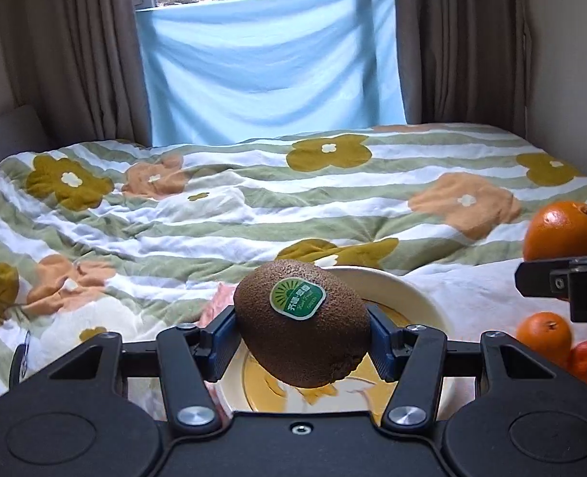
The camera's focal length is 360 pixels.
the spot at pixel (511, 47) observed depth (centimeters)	112.3
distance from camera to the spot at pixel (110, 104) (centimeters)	131.1
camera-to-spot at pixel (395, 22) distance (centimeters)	119.3
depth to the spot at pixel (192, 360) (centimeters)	8.7
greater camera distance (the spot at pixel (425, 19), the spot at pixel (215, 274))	spot at pixel (425, 19)
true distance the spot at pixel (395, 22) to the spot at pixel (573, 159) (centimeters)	87.1
